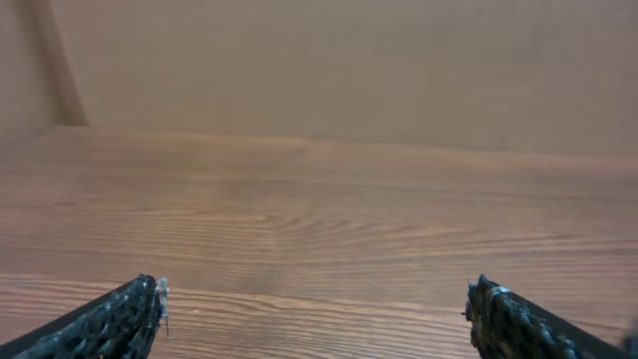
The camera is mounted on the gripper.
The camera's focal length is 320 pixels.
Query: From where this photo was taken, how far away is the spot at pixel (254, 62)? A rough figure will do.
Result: 57 centimetres.
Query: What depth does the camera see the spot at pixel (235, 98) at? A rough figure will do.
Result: 60 centimetres.
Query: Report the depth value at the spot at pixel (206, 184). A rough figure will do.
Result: 47 centimetres.
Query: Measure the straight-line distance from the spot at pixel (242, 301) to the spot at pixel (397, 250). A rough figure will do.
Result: 17 centimetres.
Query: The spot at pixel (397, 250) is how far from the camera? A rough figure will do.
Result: 36 centimetres.
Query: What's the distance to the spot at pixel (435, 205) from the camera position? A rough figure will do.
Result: 44 centimetres.
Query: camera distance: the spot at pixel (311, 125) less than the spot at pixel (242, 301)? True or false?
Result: False.
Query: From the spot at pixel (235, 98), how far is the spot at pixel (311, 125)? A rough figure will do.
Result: 15 centimetres.
